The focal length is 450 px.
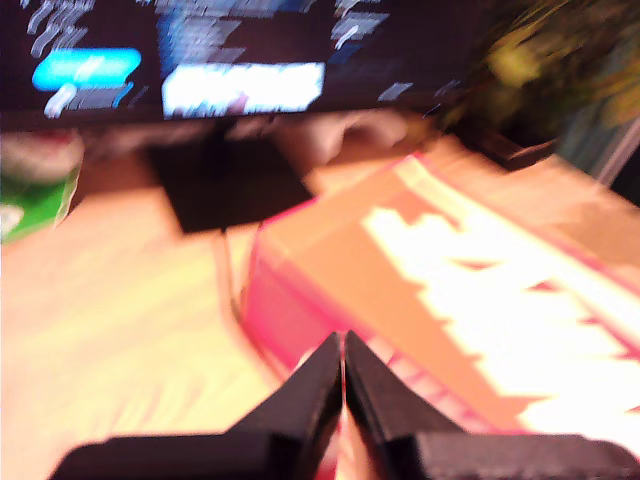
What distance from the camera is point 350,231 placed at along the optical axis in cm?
35.8

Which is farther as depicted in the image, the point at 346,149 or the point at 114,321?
the point at 346,149

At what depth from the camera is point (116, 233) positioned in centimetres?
45.6

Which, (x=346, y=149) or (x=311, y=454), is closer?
(x=311, y=454)

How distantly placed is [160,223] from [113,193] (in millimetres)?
72

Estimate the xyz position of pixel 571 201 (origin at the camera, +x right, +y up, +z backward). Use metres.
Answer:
(0.343, 0.069, -0.650)

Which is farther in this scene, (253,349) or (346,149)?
(346,149)

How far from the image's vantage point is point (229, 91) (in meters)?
0.422

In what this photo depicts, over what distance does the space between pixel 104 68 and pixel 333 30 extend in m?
0.203

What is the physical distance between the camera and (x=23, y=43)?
33.0 centimetres

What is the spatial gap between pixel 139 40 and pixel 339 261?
0.784ft

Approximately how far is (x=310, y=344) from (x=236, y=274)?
5.48 inches

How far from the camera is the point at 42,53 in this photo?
34.0cm

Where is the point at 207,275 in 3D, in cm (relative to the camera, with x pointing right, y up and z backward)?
(-11.9, -2.5, -43.5)

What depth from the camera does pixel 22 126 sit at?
36.7cm

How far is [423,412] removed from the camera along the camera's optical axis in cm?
8.6

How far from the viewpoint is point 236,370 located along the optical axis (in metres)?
0.367

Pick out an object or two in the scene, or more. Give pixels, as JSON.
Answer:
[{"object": "shoebox", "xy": [451, 291]}]
